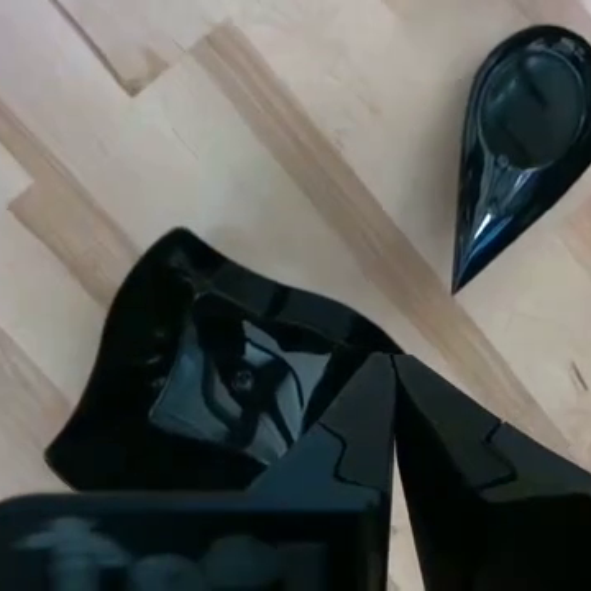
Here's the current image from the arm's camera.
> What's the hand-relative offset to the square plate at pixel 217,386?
2.2 in to the left, 1.5 in down and 2.6 in forward.
